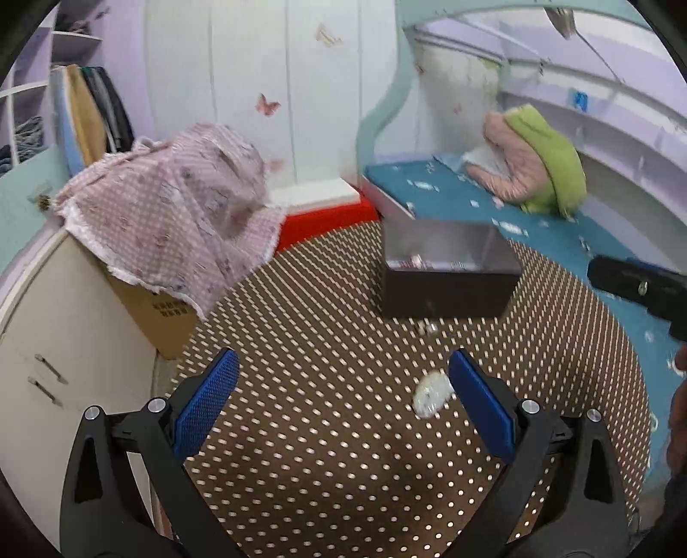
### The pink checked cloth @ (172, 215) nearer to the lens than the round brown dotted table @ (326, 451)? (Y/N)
N.

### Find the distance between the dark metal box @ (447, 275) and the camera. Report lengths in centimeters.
The depth is 22 centimeters.

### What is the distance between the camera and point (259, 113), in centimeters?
Depth: 113 centimeters.

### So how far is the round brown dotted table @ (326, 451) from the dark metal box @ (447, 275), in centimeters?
~18 centimeters

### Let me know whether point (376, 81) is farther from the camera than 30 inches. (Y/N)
Y.

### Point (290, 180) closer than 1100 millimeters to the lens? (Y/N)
N.

